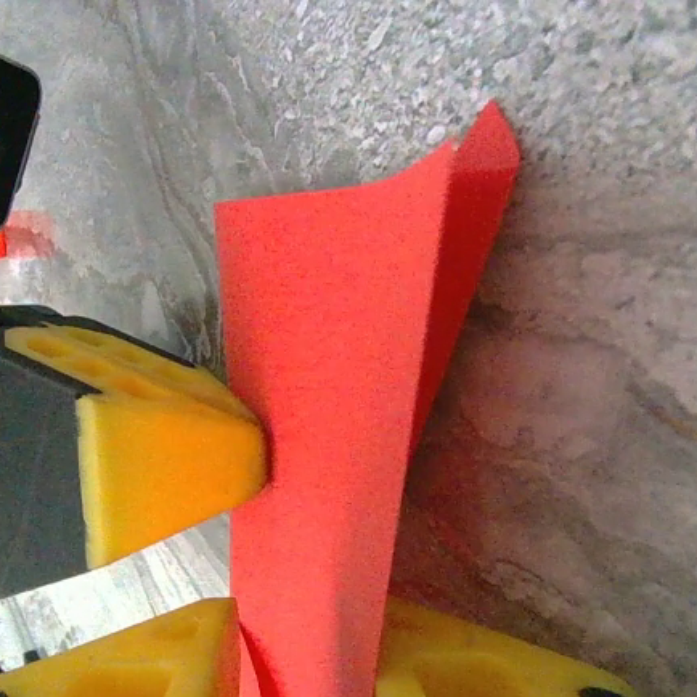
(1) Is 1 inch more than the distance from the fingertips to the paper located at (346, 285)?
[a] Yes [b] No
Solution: b
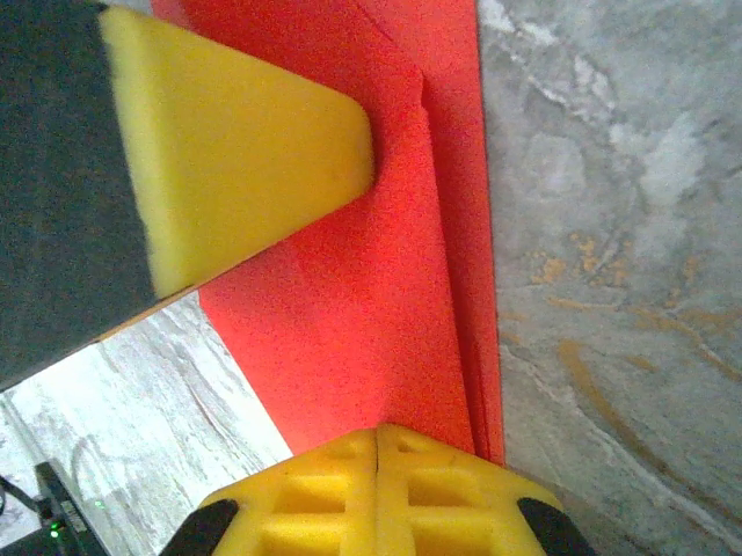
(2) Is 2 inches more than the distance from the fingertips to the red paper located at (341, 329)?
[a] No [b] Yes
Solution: b
